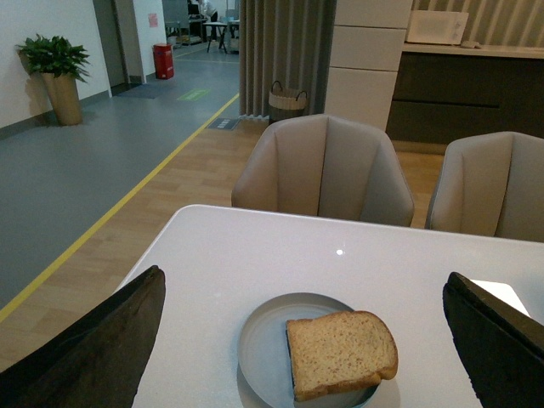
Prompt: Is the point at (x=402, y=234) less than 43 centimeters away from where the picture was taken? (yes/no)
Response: No.

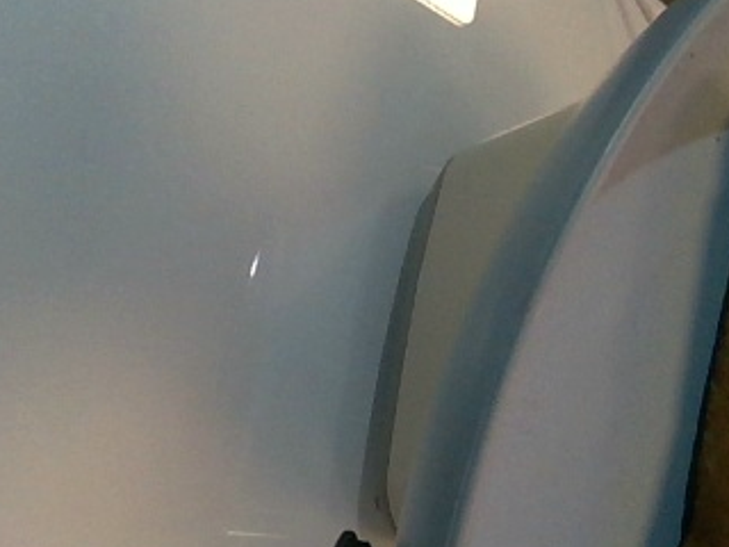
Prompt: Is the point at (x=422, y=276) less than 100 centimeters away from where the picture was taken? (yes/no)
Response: Yes.

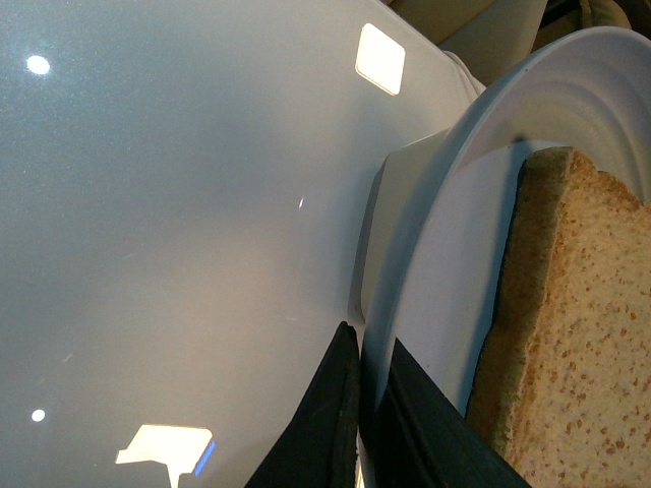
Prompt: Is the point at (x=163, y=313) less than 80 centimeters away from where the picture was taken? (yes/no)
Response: Yes.

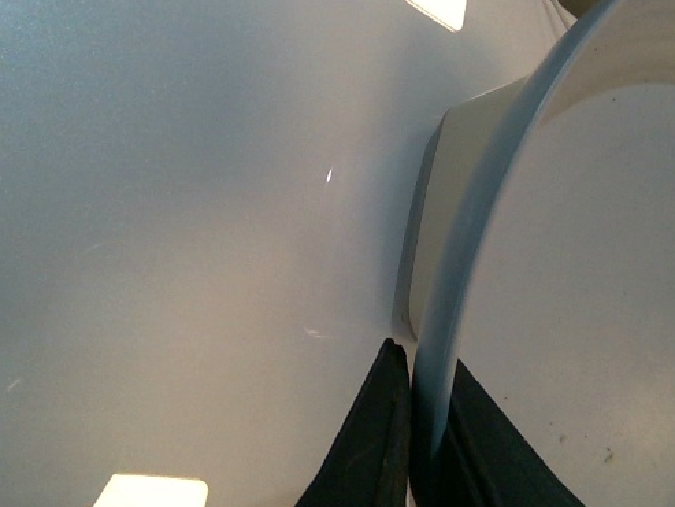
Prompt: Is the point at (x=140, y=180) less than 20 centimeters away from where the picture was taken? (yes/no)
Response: No.

